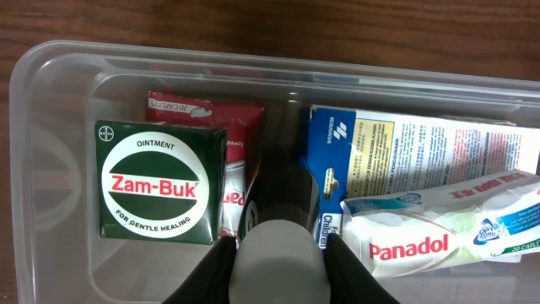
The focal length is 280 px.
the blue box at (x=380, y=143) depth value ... 18 centimetres
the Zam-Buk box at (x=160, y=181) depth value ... 14 centimetres
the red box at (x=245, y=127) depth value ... 16 centimetres
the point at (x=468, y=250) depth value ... 16 centimetres
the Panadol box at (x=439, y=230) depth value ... 16 centimetres
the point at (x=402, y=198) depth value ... 18 centimetres
